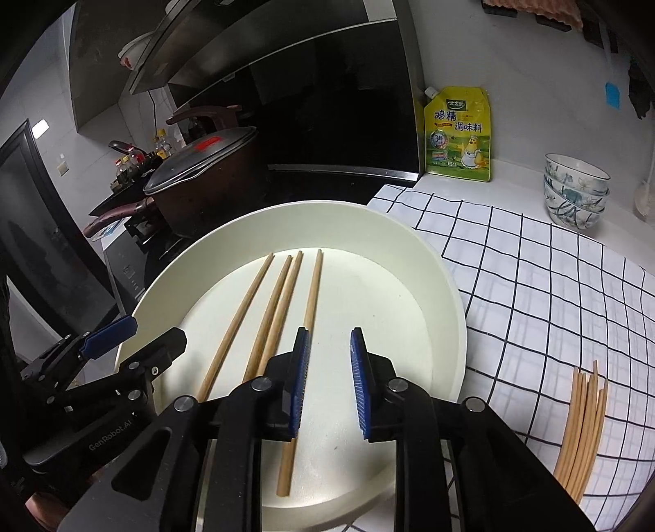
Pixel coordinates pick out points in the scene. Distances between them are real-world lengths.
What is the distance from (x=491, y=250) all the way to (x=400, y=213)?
13.4 centimetres

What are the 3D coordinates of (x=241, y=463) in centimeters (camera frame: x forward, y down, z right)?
(4.5, 4.4, -2.1)

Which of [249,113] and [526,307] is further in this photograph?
[249,113]

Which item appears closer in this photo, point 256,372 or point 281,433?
point 281,433

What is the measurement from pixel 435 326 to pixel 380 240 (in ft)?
0.311

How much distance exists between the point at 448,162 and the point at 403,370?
1.257 ft

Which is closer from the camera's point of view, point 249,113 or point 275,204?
point 275,204

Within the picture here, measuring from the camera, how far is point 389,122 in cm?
36.3

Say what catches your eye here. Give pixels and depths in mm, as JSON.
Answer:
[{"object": "checked cloth", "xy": [532, 266], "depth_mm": 223}, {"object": "tray", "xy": [409, 246], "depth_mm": 193}]

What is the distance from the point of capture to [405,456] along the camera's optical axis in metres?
0.049

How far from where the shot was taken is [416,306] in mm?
204

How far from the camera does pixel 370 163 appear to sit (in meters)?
0.448

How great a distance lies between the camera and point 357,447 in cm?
14.0

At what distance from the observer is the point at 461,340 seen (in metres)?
0.119

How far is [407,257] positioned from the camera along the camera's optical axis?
202 millimetres

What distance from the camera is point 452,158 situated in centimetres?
37.2

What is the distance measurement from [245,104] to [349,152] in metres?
0.310

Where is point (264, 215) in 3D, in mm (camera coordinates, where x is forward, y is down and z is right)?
(267, -71, -71)
